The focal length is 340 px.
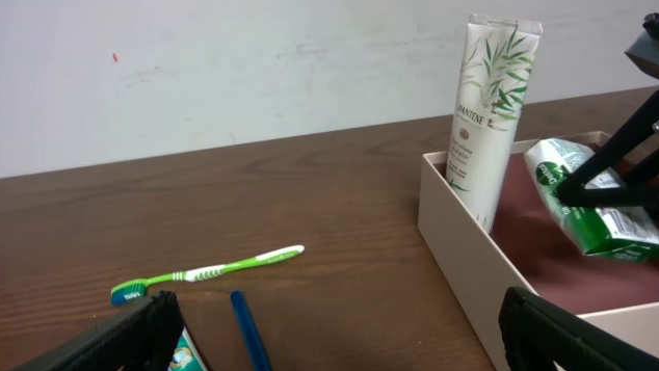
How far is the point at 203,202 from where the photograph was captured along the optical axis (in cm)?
45.4

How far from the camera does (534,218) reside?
37.0cm

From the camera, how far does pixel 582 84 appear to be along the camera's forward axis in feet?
2.172

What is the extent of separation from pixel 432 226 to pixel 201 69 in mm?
430

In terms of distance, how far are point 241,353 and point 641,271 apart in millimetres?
354

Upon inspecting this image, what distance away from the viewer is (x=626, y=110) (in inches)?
23.81

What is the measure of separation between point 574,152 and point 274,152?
426mm

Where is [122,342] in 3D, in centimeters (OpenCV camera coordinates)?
(-4.4, 3.3, 7.1)

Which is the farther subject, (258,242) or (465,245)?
(258,242)

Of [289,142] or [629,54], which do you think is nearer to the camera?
[629,54]

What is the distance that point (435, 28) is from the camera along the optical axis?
22.06 inches

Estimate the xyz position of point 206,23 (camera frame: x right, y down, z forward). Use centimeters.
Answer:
(-18.4, -24.2, 50.3)

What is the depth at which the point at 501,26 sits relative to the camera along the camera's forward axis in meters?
0.229

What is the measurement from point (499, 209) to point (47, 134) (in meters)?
0.677

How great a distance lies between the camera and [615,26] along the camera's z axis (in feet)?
2.003

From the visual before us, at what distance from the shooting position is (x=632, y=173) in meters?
0.222

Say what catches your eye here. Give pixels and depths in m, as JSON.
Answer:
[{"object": "pale wall", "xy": [258, 61], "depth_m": 0.542}, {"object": "green-and-white packet", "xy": [584, 219], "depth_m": 0.200}]

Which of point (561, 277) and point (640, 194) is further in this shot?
point (561, 277)
